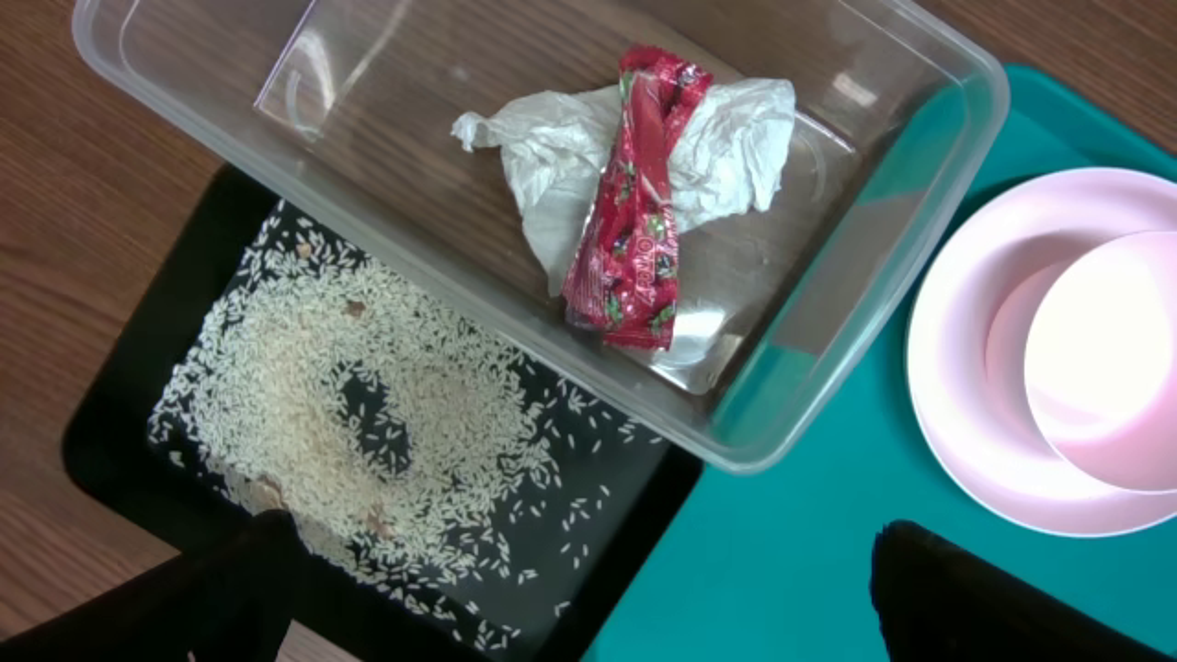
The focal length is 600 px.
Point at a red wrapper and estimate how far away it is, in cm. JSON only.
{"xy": [622, 274], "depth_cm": 26.8}
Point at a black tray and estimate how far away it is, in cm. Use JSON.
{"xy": [157, 495], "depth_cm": 31.1}
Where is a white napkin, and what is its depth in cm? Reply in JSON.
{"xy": [554, 129], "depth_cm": 26.0}
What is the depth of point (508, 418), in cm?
32.0
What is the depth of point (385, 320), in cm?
31.7
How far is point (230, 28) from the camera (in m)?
0.275
